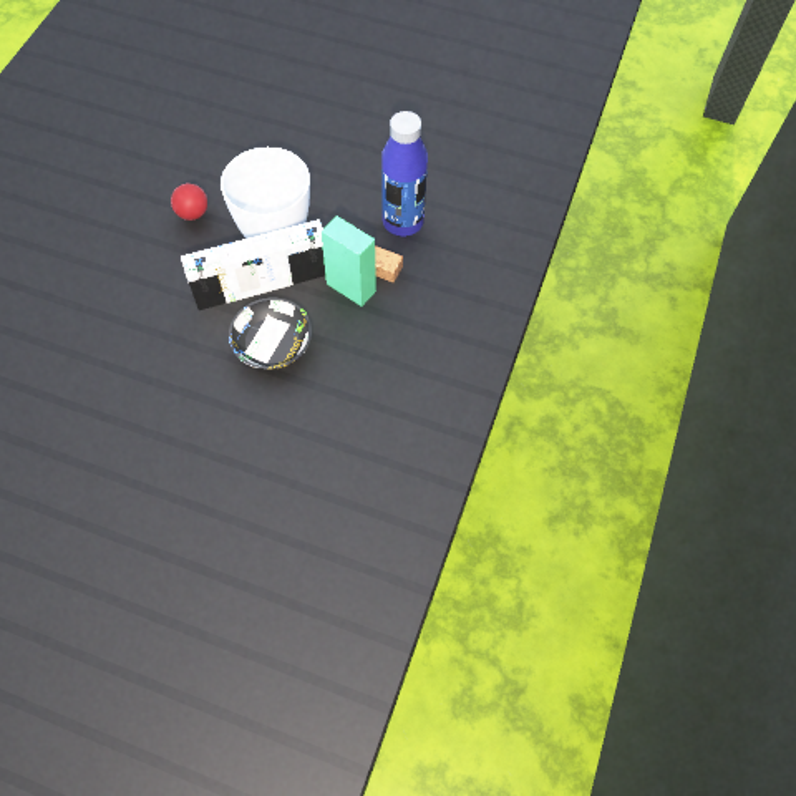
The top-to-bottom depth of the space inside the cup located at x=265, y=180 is 62 millimetres.
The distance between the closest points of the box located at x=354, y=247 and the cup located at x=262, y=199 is 55 millimetres.
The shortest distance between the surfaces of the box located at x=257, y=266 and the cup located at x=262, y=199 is 17 millimetres.
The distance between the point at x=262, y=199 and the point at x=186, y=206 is 87 millimetres.
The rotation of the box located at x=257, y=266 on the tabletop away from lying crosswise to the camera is 19°.
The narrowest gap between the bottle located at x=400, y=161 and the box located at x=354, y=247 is 73 millimetres.
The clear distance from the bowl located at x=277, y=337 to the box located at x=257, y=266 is 21 millimetres.
